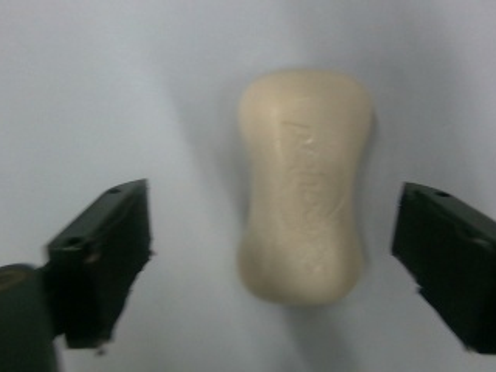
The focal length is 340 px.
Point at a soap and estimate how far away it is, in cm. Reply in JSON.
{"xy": [306, 109], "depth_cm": 12.0}
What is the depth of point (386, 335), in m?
0.166
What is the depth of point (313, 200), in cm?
12.2
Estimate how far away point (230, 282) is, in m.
0.163
